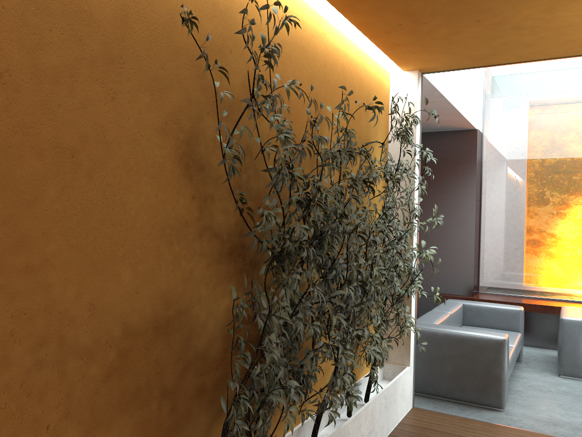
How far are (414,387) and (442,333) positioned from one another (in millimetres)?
576

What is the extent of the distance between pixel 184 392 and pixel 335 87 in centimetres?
224

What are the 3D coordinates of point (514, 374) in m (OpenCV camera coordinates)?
(2.47, 1.73, 5.59)

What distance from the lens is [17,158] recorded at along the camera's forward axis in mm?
1500

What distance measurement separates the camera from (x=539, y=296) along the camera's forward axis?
7228 mm

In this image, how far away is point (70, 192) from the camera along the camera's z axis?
1662 mm

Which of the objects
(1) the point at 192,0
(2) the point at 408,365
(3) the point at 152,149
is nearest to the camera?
(3) the point at 152,149

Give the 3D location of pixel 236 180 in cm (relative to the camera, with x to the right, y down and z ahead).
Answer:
(-27, -19, 249)

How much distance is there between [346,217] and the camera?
2758 millimetres

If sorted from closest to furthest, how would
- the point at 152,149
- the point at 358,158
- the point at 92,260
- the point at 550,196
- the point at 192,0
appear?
the point at 92,260
the point at 152,149
the point at 192,0
the point at 358,158
the point at 550,196

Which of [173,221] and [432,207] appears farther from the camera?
[432,207]

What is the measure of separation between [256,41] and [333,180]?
3.53 ft

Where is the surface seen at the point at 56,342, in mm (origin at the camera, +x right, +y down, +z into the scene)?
(-759, 402, 1631)

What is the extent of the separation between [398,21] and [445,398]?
3381 millimetres

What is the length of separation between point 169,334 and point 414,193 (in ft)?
9.49

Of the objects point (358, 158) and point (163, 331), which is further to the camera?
point (358, 158)

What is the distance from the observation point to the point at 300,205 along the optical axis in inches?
106

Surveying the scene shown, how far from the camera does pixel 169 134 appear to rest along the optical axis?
6.76 ft

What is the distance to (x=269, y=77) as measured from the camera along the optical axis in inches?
107

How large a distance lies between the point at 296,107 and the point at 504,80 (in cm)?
563

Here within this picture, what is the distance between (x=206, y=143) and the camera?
89.6 inches

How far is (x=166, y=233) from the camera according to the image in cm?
206

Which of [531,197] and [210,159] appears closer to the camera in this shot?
[210,159]
